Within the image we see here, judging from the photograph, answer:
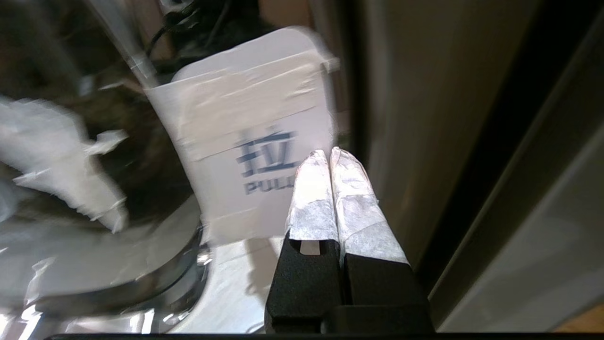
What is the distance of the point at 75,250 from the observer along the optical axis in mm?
348

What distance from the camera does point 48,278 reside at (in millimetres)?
317

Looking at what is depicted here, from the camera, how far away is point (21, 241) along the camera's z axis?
34.8 cm

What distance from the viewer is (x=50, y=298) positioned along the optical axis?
1.008 feet

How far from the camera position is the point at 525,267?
193mm

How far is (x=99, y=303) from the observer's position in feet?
1.019
